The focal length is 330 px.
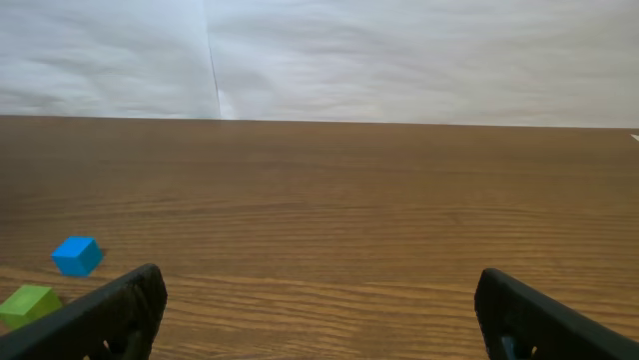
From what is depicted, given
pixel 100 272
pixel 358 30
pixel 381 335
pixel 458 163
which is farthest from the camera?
pixel 358 30

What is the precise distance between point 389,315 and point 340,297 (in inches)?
1.79

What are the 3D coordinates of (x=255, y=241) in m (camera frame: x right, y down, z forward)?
(-0.069, 0.064, 0.360)

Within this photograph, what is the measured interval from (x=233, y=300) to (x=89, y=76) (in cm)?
56.7

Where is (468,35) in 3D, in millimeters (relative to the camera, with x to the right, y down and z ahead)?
(246, -242, 531)

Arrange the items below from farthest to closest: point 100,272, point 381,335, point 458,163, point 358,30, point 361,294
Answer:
point 358,30, point 458,163, point 100,272, point 361,294, point 381,335

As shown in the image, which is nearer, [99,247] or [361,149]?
[99,247]

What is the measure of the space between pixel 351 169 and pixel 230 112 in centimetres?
29.1

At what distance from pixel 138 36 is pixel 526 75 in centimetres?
67.8

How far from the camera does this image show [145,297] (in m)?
0.090

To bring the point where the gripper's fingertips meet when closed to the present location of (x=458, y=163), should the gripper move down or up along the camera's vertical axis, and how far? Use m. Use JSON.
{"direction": "up", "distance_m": 0.061}

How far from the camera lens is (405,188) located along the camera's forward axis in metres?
0.445

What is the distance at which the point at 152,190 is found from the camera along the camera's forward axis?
443mm

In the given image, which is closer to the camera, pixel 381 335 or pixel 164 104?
pixel 381 335

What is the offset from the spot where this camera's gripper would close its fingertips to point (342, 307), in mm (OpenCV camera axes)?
(22, 79, 190)

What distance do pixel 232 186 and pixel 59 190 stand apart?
0.766ft

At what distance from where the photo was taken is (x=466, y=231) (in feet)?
1.223

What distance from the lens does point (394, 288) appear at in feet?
1.004

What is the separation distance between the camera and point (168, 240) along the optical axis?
1.185ft

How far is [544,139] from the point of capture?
1.869 feet

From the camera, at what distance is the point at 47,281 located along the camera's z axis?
1.028 feet

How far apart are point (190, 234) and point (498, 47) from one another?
554 millimetres

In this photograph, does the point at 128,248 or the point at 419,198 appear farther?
the point at 419,198

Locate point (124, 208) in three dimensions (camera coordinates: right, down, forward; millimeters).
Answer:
(-244, 31, 409)

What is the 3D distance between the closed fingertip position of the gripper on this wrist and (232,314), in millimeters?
216

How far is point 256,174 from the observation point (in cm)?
47.5

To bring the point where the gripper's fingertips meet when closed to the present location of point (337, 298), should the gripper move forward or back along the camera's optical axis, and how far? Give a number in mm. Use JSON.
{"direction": "forward", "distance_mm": 198}
